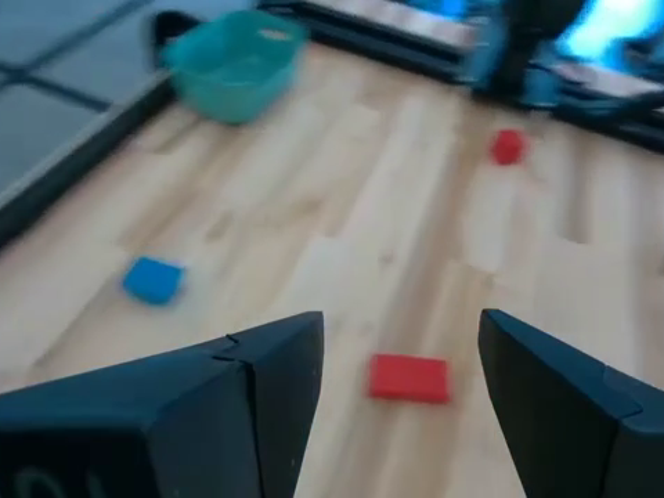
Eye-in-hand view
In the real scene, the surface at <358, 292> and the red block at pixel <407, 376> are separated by 9.0cm, point to point.
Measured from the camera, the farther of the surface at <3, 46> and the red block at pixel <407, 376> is the surface at <3, 46>.
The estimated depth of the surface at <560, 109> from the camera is 58.3cm.
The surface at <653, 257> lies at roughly 45.4cm from the camera.
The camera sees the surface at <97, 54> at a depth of 208.7cm.
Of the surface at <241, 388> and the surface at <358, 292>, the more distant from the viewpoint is the surface at <358, 292>.
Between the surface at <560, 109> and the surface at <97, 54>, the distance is 214.5cm.
